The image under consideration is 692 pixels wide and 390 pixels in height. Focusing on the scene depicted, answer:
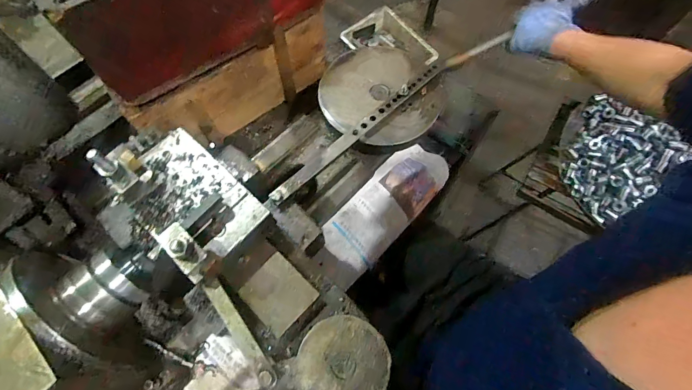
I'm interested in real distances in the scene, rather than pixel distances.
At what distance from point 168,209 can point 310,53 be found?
392 millimetres

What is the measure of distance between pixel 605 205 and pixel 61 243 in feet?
3.048

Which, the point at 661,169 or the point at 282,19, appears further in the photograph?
the point at 661,169

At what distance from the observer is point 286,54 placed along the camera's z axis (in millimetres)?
621

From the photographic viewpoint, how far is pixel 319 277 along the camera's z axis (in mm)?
446

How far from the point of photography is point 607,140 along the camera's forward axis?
686 mm

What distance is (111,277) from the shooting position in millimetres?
349

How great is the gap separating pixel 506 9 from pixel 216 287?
82.45 inches

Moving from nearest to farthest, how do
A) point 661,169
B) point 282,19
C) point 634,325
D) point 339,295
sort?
point 634,325 → point 339,295 → point 282,19 → point 661,169

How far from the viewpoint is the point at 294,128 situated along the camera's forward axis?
0.558m

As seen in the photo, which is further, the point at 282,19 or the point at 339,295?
the point at 282,19

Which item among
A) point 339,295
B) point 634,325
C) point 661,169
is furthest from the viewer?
point 661,169

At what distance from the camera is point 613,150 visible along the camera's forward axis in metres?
0.672

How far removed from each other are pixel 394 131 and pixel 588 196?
41.9 centimetres

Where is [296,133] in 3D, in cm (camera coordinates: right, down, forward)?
(-7.7, -9.6, 56.1)

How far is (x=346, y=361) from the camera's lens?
386mm

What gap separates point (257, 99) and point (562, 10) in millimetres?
549

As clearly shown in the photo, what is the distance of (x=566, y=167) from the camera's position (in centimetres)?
69.6

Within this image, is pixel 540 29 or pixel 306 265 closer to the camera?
pixel 306 265

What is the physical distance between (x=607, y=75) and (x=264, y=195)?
504 millimetres

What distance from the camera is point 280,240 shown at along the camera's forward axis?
0.459 meters

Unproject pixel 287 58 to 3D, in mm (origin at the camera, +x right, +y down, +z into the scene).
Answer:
(-103, -240, 630)

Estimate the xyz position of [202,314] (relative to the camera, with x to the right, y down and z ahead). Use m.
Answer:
(-0.177, 0.147, 0.441)
